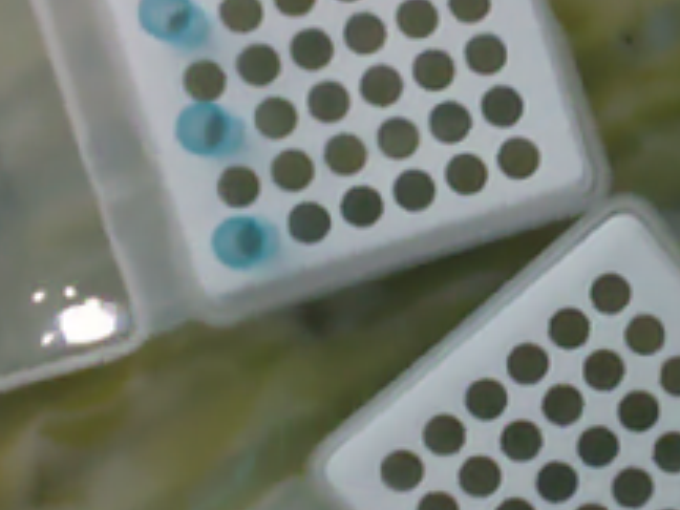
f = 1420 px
Q1. Say the depth of the point at x=155, y=398.
A1. It's 0.337 m away.

Q2. What depth would a depth sensor at the camera report for the point at x=259, y=124?
A2. Roughly 0.275 m.

Q3. Is the point at x=152, y=341 farther from the camera than the point at x=530, y=480, or is it the other way around?
A3. I think the point at x=152, y=341.

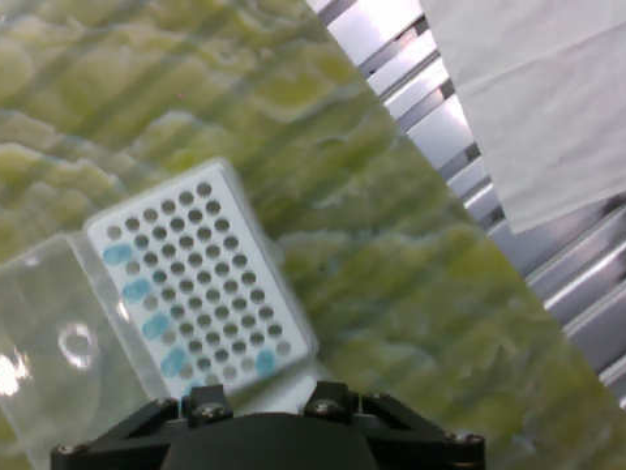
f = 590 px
Q4. Say the depth of the point at x=536, y=195.
A4. It's 0.368 m away.

Q5. What depth would a depth sensor at the camera report for the point at x=282, y=201?
A5. Roughly 0.361 m.

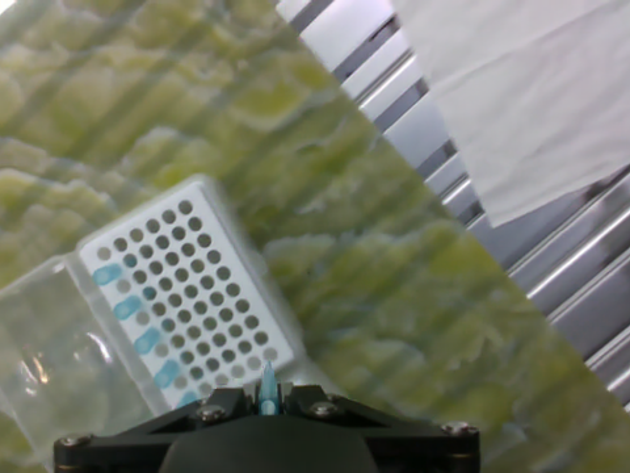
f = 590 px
Q6. Say the depth of the point at x=418, y=200.
A6. It's 0.377 m away.

Q7. What depth would a depth sensor at the camera report for the point at x=190, y=42?
A7. Roughly 0.364 m.

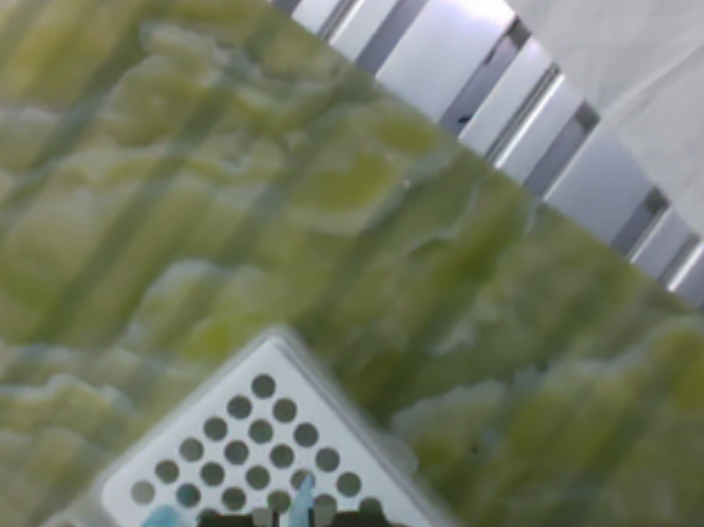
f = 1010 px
Q8. Say the depth of the point at x=640, y=224.
A8. It's 0.385 m away.

Q9. What depth would a depth sensor at the camera report for the point at x=575, y=445?
A9. Roughly 0.384 m.

